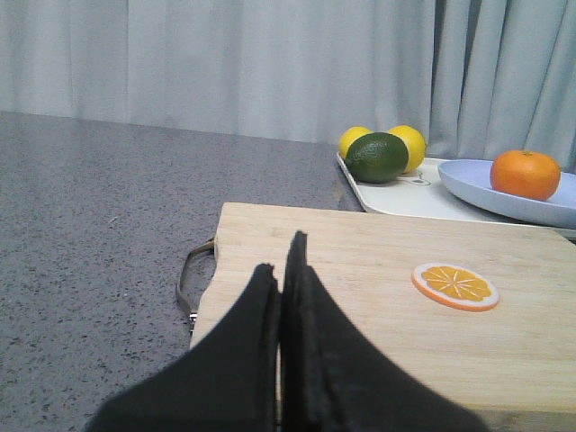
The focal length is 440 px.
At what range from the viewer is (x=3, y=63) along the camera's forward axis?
2.325ft

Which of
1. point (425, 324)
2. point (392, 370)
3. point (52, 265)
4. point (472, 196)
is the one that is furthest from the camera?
point (472, 196)

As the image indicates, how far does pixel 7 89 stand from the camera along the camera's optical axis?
0.724m

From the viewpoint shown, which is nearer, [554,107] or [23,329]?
[23,329]

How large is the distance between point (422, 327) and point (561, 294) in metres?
0.128

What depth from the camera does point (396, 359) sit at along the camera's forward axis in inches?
9.11

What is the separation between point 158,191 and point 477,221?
12.95 inches

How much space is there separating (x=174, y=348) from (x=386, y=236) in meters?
0.208

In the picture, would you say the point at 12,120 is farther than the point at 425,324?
Yes

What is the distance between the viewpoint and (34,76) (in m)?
0.719

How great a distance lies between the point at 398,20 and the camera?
28.41 inches

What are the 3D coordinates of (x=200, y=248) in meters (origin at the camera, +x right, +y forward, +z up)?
(-0.069, 0.344, -0.041)

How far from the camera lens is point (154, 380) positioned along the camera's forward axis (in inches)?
2.56

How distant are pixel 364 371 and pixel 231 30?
71.4 cm

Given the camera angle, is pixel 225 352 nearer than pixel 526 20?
Yes

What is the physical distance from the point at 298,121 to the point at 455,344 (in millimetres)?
571

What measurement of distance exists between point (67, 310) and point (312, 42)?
0.587 meters

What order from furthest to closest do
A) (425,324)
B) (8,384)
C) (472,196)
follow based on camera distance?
(472,196), (425,324), (8,384)

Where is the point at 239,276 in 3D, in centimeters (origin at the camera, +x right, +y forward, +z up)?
(-3.2, 29.3, -5.3)

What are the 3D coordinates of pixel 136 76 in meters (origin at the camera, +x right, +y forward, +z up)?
(-0.250, 0.729, 0.196)

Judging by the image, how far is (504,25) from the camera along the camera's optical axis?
0.748 meters

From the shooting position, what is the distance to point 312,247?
1.131 feet

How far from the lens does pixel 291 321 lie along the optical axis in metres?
0.104
